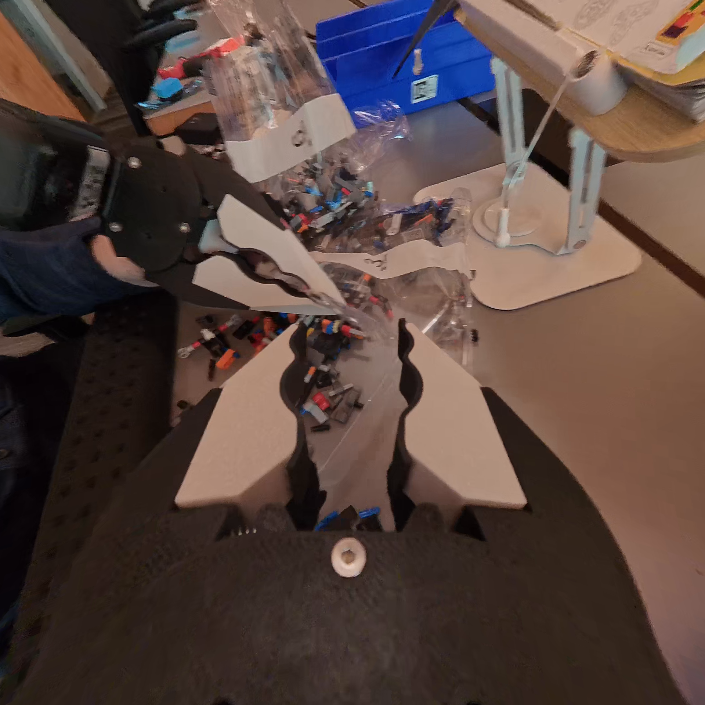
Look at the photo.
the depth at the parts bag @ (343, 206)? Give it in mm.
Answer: The parts bag @ (343, 206) sits about 365mm away.
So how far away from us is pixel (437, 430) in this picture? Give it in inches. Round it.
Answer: Roughly 3in.
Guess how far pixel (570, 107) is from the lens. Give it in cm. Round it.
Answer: 18cm from the camera.
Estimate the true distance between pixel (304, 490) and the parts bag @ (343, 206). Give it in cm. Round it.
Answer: The distance is about 32cm.
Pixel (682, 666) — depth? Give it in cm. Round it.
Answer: Depth: 16cm.
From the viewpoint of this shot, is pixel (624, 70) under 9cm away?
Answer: no
